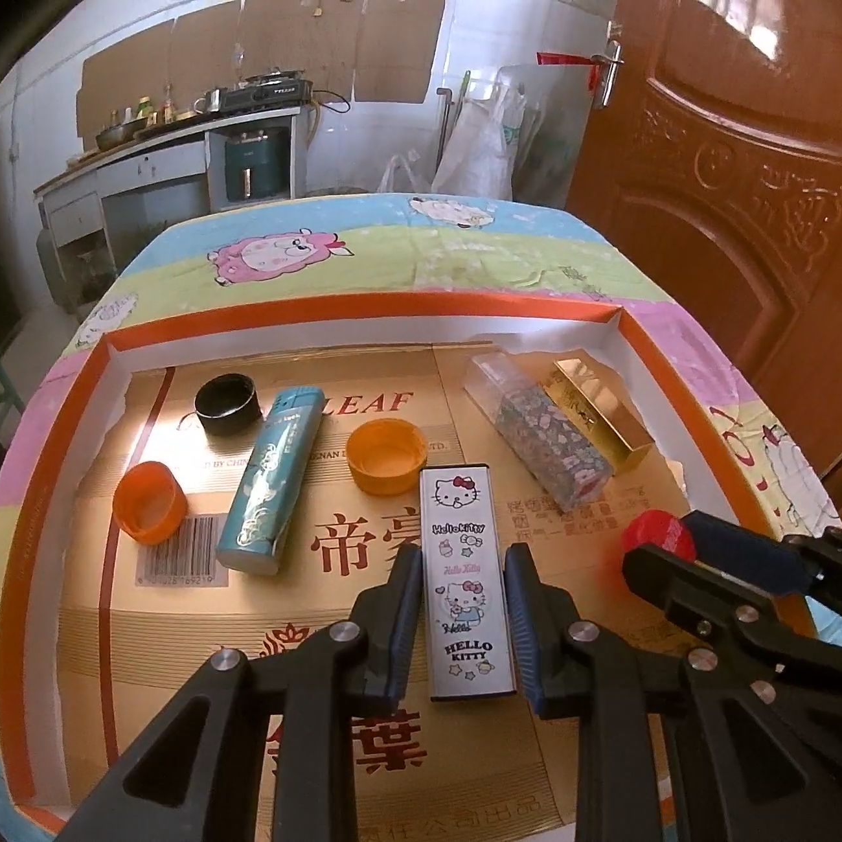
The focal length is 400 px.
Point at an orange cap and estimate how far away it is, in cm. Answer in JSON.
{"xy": [385, 448], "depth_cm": 14.8}
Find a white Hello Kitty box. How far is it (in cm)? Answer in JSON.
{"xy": [467, 629], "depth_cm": 10.9}
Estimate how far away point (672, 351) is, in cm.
26.2
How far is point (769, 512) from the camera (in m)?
0.18
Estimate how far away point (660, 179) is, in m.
0.54
